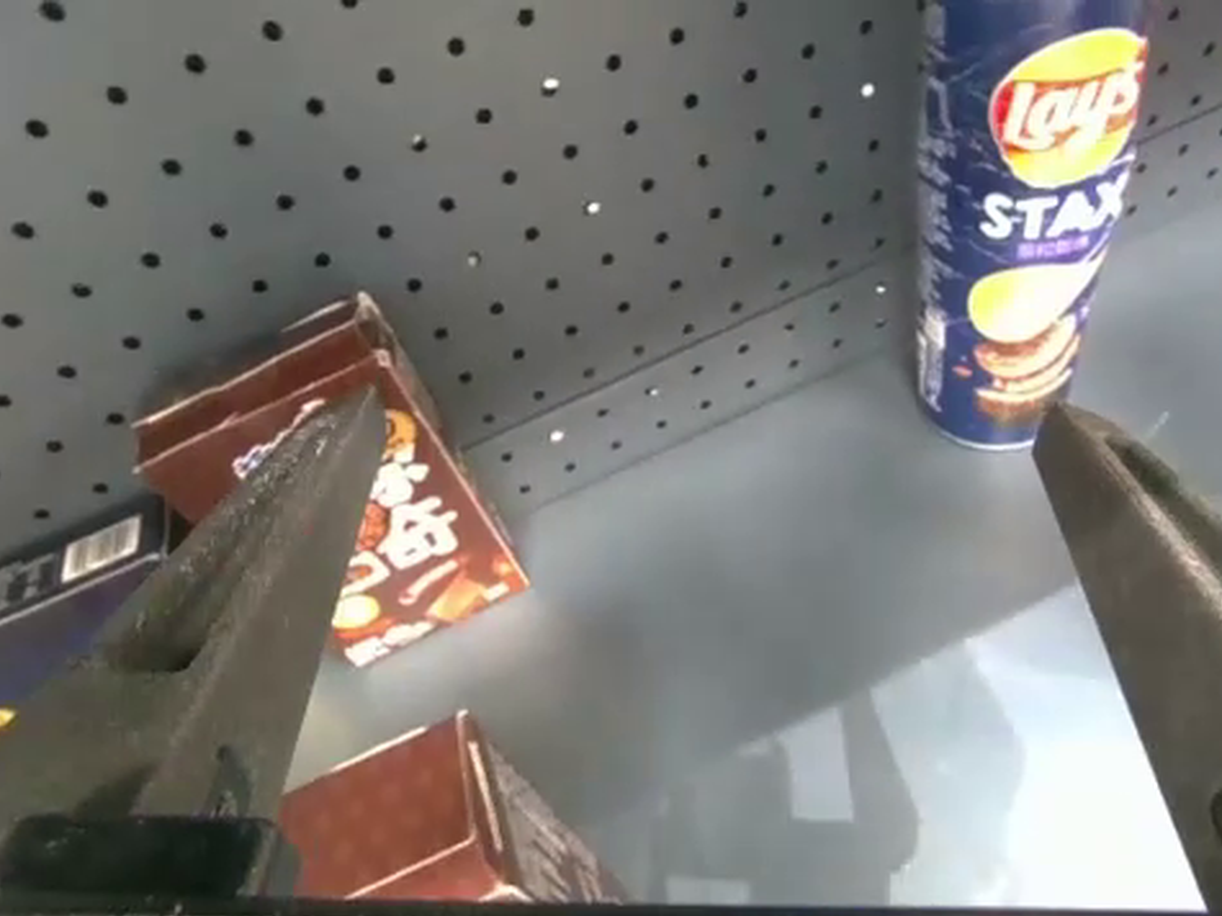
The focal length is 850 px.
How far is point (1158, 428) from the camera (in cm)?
38.4
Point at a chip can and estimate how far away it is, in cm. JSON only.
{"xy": [1035, 86], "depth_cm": 25.6}
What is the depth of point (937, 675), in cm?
32.6
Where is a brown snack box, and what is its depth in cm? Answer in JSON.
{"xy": [433, 567], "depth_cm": 36.2}
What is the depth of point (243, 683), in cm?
8.2
